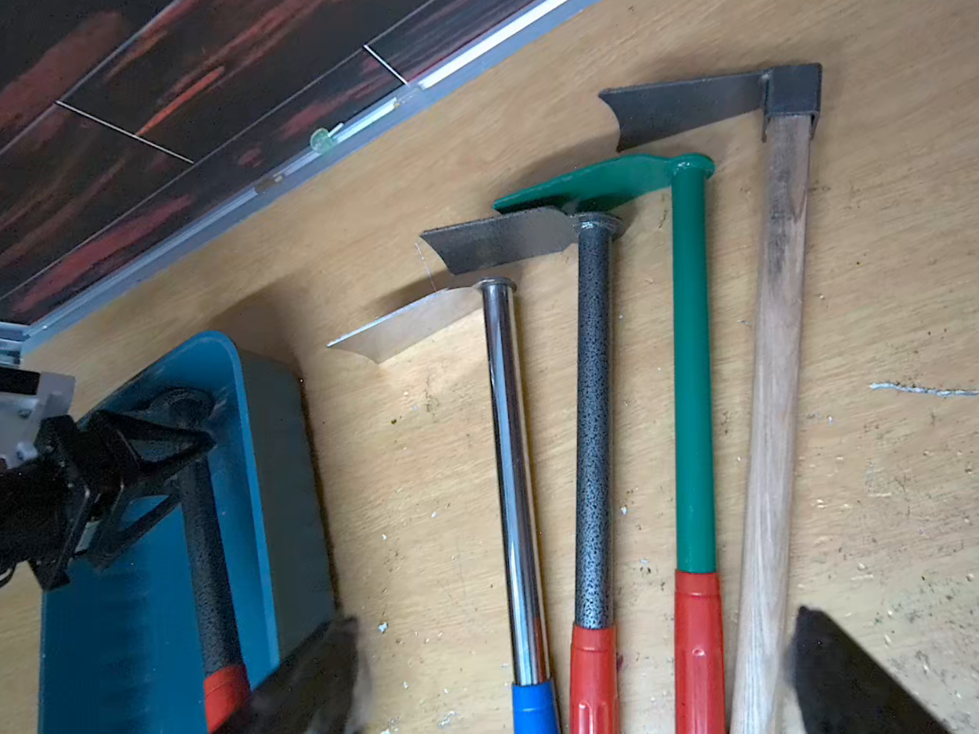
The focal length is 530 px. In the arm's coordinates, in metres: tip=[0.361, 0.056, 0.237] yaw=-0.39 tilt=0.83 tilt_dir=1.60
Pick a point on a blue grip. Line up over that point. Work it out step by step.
Blue grip: pixel (537, 725)
Where the gripper would land: (725, 553)
Gap right in the image ≈ -0.108 m
Gap up in the image ≈ -0.090 m
Image right, in the arm's axes = (cos(yaw), sin(yaw)) = (cos(-0.39), sin(-0.39)) = (0.925, -0.380)
Image up, in the arm's axes = (-sin(yaw), cos(yaw)) = (0.380, 0.925)
Move = gap right × image right + gap up × image up = -0.108 × (0.925, -0.380) + (-0.090) × (0.380, 0.925) = (-0.134, -0.042) m
Goal = tip + move = (0.361, 0.056) + (-0.134, -0.042) = (0.227, 0.014) m
Distance to move = √((-0.134)² + (-0.042)²) = 0.140 m
Already lined up (within 0.02 m)? 0.140 ≥ 0.02, so no
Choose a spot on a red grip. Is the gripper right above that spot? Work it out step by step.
Red grip: pixel (699, 598)
Where the gripper would land: (725, 553)
Gap right in the image ≈ -0.012 m
Gap up in the image ≈ -0.020 m
Image right, in the arm's axes = (cos(yaw), sin(yaw)) = (cos(-0.39), sin(-0.39)) = (0.925, -0.380)
Image up, in the arm's axes = (-sin(yaw), cos(yaw)) = (0.380, 0.925)
Move = gap right × image right + gap up × image up = -0.012 × (0.925, -0.380) + (-0.020) × (0.380, 0.925) = (-0.019, -0.014) m
Goal = tip + move = (0.361, 0.056) + (-0.019, -0.014) = (0.342, 0.042) m
Distance to move = √((-0.019)² + (-0.014)²) = 0.024 m
Lined up (within 0.02 m)? 0.024 ≥ 0.02, so no
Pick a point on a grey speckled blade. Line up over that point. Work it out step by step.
Grey speckled blade: pixel (485, 243)
Where the gripper would land: (725, 553)
Gap right in the image ≈ -0.136 m
Gap up in the image ≈ 0.181 m
Image right, in the arm's axes = (cos(yaw), sin(yaw)) = (cos(-0.39), sin(-0.39)) = (0.925, -0.380)
Image up, in the arm's axes = (-sin(yaw), cos(yaw)) = (0.380, 0.925)
Move = gap right × image right + gap up × image up = -0.136 × (0.925, -0.380) + 0.181 × (0.380, 0.925) = (-0.057, 0.219) m
Goal = tip + move = (0.361, 0.056) + (-0.057, 0.219) = (0.304, 0.275) m
Distance to move = √((-0.057)² + 0.219²) = 0.226 m
Already lined up (within 0.02 m)? 0.226 ≥ 0.02, so no
